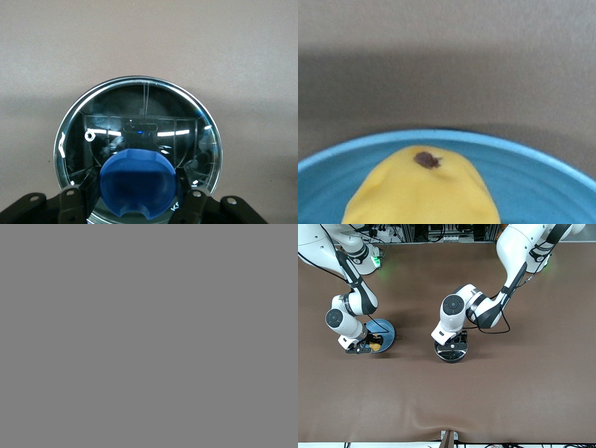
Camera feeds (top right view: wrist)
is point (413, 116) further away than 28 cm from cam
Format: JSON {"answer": false}
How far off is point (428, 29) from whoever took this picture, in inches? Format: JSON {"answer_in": 6.3}
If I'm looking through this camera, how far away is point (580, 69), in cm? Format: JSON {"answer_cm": 15.7}
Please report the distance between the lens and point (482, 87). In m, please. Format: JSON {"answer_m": 0.162}
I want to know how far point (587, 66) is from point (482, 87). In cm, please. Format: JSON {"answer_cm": 4.0}
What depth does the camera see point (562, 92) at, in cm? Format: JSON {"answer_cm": 16.0}
